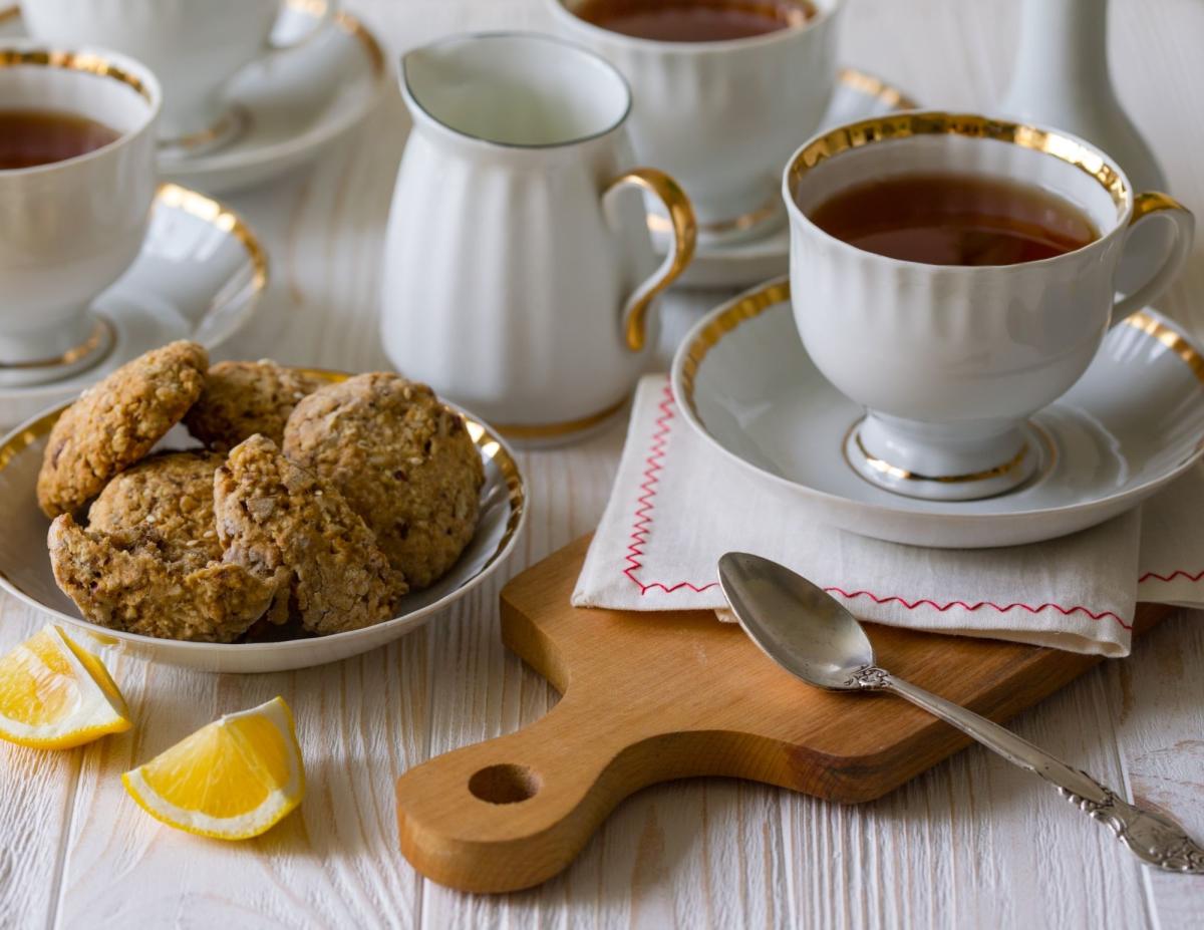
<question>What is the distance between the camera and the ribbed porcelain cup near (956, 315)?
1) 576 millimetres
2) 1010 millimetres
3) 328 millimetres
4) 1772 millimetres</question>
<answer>1) 576 millimetres</answer>
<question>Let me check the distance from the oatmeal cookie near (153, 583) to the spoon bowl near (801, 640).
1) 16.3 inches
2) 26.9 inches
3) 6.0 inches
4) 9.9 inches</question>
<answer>3) 6.0 inches</answer>
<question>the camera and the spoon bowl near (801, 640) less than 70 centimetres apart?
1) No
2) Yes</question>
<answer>2) Yes</answer>
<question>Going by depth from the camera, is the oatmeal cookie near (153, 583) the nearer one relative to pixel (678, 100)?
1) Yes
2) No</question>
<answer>1) Yes</answer>
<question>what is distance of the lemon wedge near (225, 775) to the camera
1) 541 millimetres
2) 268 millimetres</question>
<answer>1) 541 millimetres</answer>
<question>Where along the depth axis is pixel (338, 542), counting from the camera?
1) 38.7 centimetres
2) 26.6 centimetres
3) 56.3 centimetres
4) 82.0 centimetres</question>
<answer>3) 56.3 centimetres</answer>
